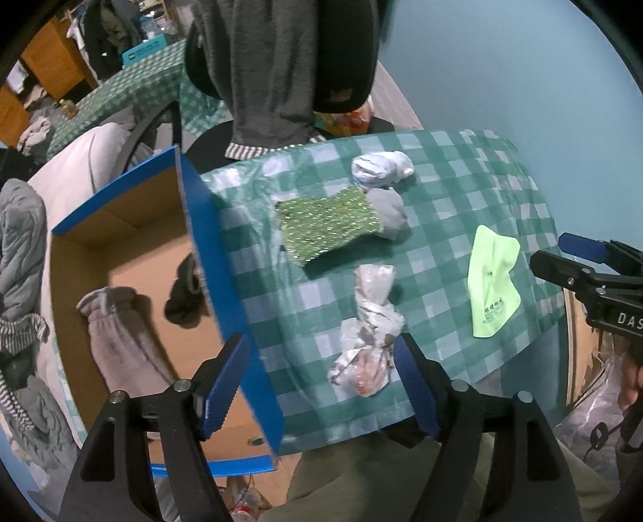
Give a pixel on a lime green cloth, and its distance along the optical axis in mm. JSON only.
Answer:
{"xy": [492, 285], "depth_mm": 288}

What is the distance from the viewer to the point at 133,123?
872mm

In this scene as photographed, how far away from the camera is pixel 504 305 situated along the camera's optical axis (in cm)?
28.5

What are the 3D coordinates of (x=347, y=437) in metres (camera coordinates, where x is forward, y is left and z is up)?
(0.254, -0.034, -0.205)

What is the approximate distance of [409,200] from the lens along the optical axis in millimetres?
313

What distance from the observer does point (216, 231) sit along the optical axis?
266 mm

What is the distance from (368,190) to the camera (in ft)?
0.92

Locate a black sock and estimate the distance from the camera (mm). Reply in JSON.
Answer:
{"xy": [183, 297], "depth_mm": 237}

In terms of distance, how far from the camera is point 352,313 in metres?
0.28

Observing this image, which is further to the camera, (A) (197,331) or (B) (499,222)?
(B) (499,222)

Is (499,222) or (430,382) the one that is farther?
(499,222)

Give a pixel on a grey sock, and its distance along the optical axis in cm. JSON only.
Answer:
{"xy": [116, 341], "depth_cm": 21.2}

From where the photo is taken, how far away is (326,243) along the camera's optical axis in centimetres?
25.9

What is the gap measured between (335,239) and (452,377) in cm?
23.8

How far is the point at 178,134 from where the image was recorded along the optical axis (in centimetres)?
52.6

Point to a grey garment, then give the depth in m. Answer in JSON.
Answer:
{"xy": [273, 68], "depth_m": 0.399}

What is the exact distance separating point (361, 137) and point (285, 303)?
0.27m

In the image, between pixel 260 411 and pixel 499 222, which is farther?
pixel 499 222

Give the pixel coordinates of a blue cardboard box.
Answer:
(225,257)

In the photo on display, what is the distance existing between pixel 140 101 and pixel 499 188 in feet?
5.35

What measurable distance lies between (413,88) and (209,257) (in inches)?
34.08

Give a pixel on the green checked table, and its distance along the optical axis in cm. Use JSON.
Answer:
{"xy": [462, 192], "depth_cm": 32.1}

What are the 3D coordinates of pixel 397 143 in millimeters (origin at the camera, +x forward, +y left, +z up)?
(329, -118, 196)
